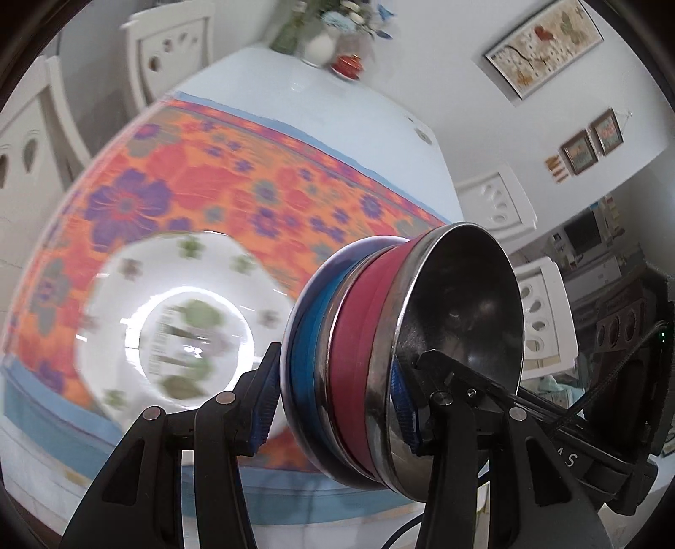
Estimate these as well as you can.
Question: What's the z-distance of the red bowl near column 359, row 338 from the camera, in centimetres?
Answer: Approximately 8.9 cm.

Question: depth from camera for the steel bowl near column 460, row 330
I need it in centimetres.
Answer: Approximately 14.8 cm.

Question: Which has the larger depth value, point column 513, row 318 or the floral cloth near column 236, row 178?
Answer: The floral cloth near column 236, row 178.

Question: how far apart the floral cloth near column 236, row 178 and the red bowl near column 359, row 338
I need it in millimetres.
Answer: Approximately 302 mm.

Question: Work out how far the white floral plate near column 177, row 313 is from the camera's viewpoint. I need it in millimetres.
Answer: Approximately 195 mm.

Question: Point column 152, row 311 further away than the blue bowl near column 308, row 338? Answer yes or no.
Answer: Yes.

